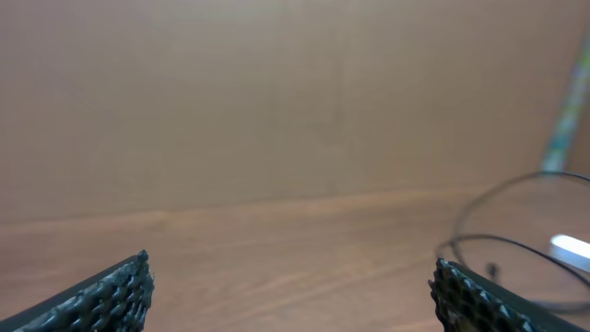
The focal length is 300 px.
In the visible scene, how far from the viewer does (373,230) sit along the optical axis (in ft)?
1.830

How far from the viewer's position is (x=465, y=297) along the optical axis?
0.268 feet

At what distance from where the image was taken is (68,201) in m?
0.553

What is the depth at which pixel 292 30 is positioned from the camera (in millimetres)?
583

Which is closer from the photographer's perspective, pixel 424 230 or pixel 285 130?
pixel 424 230

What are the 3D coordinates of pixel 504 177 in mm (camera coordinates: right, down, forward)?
(609, 31, 865)

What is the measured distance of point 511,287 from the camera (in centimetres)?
42.2

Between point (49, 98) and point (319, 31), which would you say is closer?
point (49, 98)

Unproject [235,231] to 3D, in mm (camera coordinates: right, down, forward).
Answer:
(-108, 116, 536)

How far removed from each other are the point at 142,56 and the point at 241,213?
33.7cm

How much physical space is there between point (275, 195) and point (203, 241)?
8.36 inches

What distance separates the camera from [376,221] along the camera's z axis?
589mm

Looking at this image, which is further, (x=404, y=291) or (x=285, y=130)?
(x=285, y=130)

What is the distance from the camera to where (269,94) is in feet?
1.987

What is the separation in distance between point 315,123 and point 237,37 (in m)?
0.233

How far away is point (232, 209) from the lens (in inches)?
24.06

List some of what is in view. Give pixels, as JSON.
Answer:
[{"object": "blurred cable", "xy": [516, 242]}]

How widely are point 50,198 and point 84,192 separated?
5.7cm
